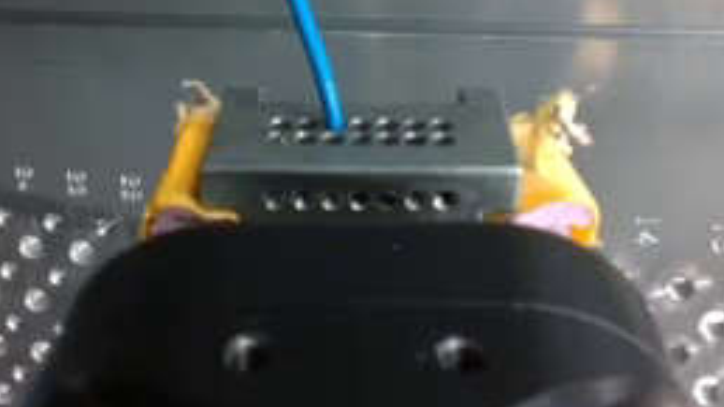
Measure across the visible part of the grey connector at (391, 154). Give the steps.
Actual size ≈ 4.3 cm
Opposite edges: (209, 154), (514, 154)
Size in the image = 514 - 209 = 305 px
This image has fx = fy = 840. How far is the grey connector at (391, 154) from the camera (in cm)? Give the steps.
Depth = focal length × actual size / size in the image = 840 × 4.3 / 305 = 11.8 cm
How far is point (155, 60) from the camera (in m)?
0.261
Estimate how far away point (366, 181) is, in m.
0.113
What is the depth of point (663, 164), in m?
0.225
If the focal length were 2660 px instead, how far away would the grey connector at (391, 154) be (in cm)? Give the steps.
Depth = focal length × actual size / size in the image = 2660 × 4.3 / 305 = 37.5 cm
